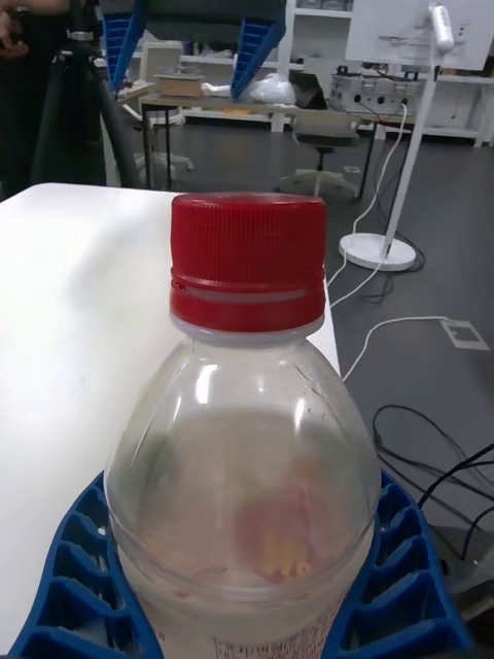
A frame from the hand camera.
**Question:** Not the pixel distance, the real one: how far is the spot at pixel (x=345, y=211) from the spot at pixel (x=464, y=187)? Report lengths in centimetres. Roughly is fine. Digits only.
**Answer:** 148

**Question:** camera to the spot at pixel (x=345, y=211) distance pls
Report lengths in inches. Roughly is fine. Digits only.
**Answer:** 123

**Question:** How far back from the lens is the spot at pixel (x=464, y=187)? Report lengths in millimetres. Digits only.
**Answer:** 3738

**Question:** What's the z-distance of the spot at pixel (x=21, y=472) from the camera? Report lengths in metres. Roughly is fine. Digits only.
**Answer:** 0.30

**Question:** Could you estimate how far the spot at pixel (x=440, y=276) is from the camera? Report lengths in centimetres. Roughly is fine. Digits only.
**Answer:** 227

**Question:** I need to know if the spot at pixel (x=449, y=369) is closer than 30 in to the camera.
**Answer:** no

